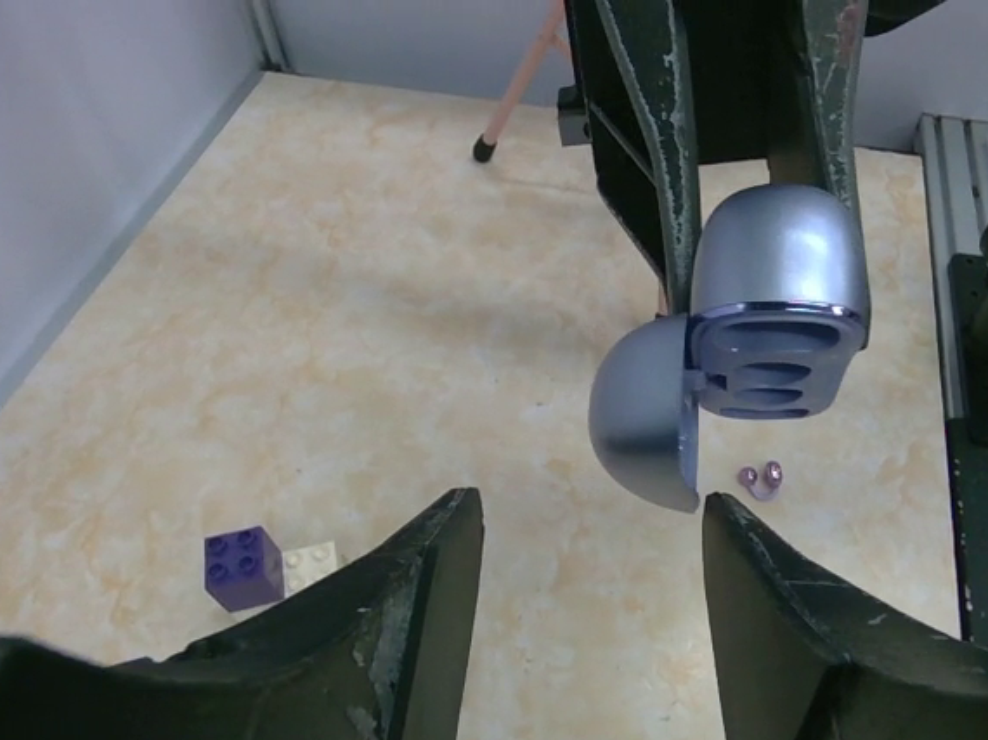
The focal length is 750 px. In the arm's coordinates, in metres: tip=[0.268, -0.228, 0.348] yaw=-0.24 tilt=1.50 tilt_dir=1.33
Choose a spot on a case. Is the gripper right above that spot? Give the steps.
Case: at (777, 295)
Going straight down, the gripper lands at: (585, 512)
Offset right in the image ≈ 0.030 m
Offset up in the image ≈ 0.006 m
Image right, in the arm's axes = (cos(yaw), sin(yaw)) = (cos(-0.24), sin(-0.24)) = (0.971, -0.238)
Image up, in the arm's axes = (-sin(yaw), cos(yaw)) = (0.238, 0.971)
Move = offset right × image right + offset up × image up = 0.030 × (0.971, -0.238) + 0.006 × (0.238, 0.971) = (0.031, -0.001) m
Goal = tip + move = (0.268, -0.228) + (0.031, -0.001) = (0.299, -0.229) m
Distance to move = √(0.031² + (-0.001)²) = 0.031 m
Lined up (within 0.02 m)? 0.031 ≥ 0.02, so no
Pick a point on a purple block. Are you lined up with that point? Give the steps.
Purple block: at (241, 565)
Going straight down, the gripper lands at: (585, 512)
Offset right in the image ≈ -0.199 m
Offset up in the image ≈ 0.103 m, after correcting for the viewing angle (in raw pixels, the point is below the landing spot)
Image right, in the arm's axes = (cos(yaw), sin(yaw)) = (cos(-0.24), sin(-0.24)) = (0.971, -0.238)
Image up, in the arm's axes = (-sin(yaw), cos(yaw)) = (0.238, 0.971)
Move = offset right × image right + offset up × image up = -0.199 × (0.971, -0.238) + 0.103 × (0.238, 0.971) = (-0.169, 0.147) m
Goal = tip + move = (0.268, -0.228) + (-0.169, 0.147) = (0.099, -0.081) m
Distance to move = √((-0.169)² + 0.147²) = 0.224 m
Lined up (within 0.02 m)? 0.224 ≥ 0.02, so no
